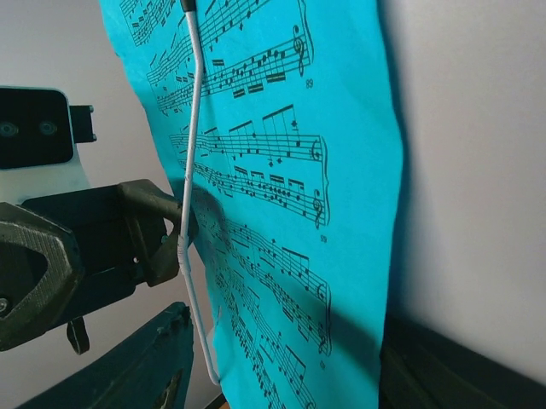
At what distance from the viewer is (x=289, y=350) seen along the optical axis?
12.1 cm

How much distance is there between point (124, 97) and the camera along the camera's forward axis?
0.618 metres

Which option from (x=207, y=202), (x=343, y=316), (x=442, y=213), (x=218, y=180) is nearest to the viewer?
(x=442, y=213)

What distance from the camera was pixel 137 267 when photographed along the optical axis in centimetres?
20.5

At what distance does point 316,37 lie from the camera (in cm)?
6.9

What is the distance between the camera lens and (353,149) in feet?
0.235

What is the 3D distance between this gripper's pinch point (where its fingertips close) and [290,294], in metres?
0.019

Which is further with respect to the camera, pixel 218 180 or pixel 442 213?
pixel 218 180

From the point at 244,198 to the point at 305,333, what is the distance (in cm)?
5.3

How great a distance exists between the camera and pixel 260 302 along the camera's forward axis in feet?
0.459

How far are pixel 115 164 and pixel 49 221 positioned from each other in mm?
542

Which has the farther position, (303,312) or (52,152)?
(52,152)

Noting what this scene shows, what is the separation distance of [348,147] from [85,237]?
0.170 m

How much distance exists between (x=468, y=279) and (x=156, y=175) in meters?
0.664

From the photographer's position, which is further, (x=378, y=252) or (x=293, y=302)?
(x=293, y=302)

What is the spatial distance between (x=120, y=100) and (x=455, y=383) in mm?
677

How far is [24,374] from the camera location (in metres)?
0.597

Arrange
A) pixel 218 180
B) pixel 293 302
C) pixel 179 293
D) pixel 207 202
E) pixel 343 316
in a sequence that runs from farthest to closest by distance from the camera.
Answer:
pixel 179 293 → pixel 207 202 → pixel 218 180 → pixel 293 302 → pixel 343 316

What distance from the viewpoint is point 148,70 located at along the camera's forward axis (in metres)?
0.189

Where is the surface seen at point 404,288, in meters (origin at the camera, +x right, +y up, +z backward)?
(0.029, -0.019, -0.073)

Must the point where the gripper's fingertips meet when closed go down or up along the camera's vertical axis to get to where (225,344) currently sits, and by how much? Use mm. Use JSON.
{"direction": "down", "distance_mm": 46}

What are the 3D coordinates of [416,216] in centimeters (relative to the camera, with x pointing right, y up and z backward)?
(2.8, -0.3, -6.4)

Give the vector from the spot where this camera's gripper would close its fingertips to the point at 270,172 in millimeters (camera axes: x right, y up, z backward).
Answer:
(-2, 42, -10)

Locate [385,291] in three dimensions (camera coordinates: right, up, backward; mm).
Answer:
(25, -19, -73)

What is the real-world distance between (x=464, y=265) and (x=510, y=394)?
0.088 ft

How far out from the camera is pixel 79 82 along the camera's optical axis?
57.9cm

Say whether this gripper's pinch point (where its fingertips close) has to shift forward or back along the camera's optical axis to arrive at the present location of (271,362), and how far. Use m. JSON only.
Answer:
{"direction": "forward", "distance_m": 0.039}
